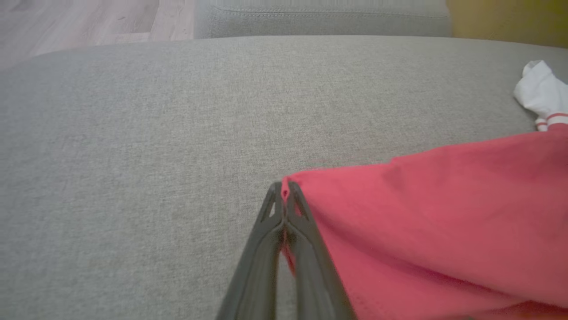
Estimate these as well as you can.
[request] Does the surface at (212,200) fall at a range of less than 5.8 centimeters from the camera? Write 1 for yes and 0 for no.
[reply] 0
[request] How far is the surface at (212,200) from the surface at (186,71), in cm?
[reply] 14.2
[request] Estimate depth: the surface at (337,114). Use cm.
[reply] 17.9
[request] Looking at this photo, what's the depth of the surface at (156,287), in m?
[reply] 0.109
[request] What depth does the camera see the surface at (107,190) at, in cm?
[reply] 13.5
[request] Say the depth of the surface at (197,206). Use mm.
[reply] 132
